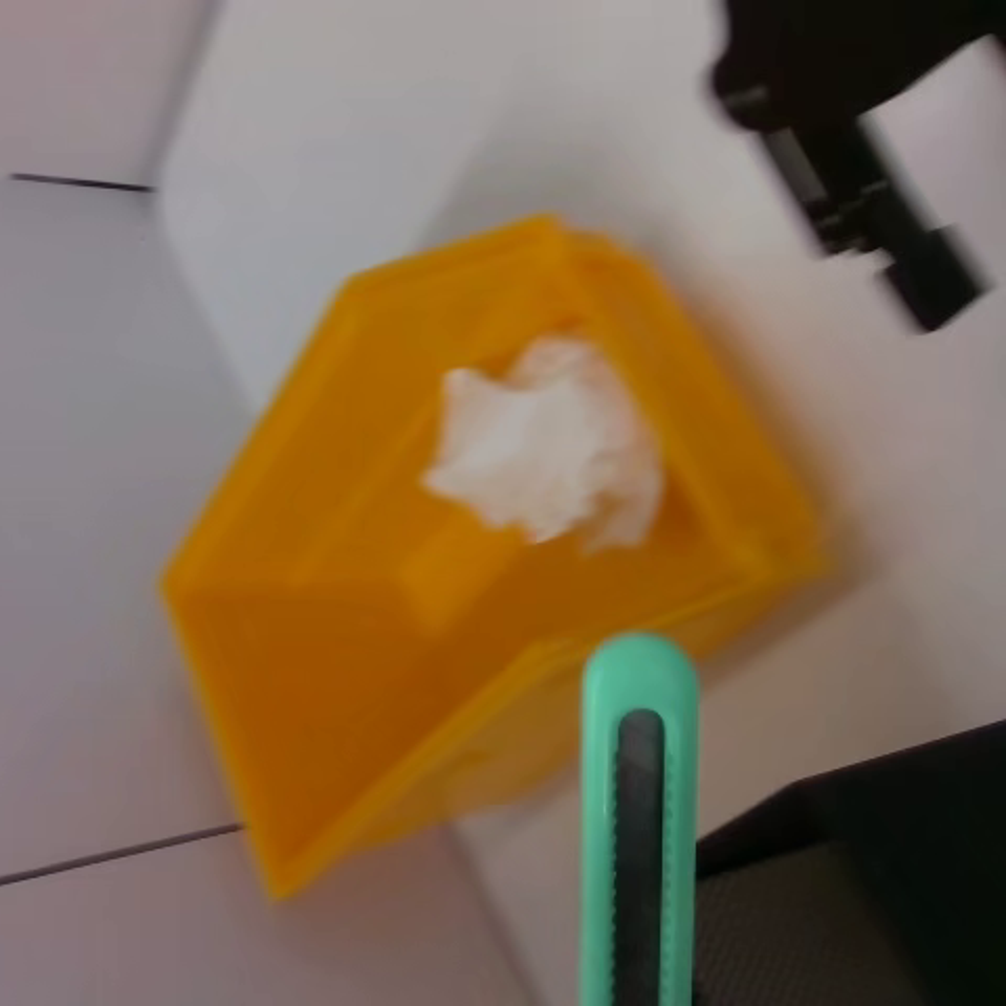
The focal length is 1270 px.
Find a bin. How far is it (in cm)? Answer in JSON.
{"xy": [357, 692], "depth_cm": 52.8}
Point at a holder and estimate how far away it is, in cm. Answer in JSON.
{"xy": [891, 883], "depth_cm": 27.9}
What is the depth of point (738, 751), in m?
0.44
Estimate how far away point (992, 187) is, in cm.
35.5
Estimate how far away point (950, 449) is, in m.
0.37
